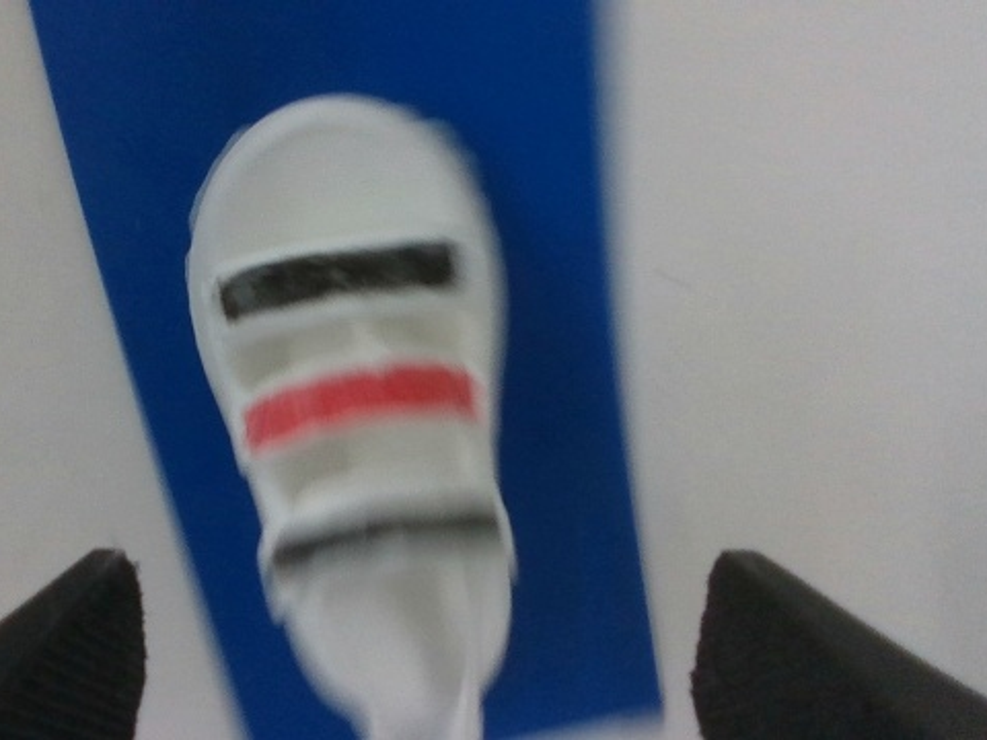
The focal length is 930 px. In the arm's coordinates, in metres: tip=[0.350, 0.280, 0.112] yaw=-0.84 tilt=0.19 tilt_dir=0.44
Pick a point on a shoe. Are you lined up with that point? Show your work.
Shoe: at (356, 440)
Where the gripper would land: (393, 488)
Offset right in the picture ≈ -0.006 m
Offset up in the picture ≈ 0.008 m
Picture right, in the arm's axes = (cos(yaw), sin(yaw)) = (cos(-0.84), sin(-0.84)) = (0.667, -0.745)
Picture up, in the arm's axes = (-sin(yaw), cos(yaw)) = (0.745, 0.667)
Move = offset right · picture right + offset up · picture up = -0.006 · (0.667, -0.745) + 0.008 · (0.745, 0.667) = (0.002, 0.010) m
Target = tip + move = (0.350, 0.280) + (0.002, 0.010) = (0.352, 0.290) m
Distance to move = √(0.002² + 0.010²) = 0.010 m
Lined up (within 0.02 m)? 0.010 < 0.02, so yes
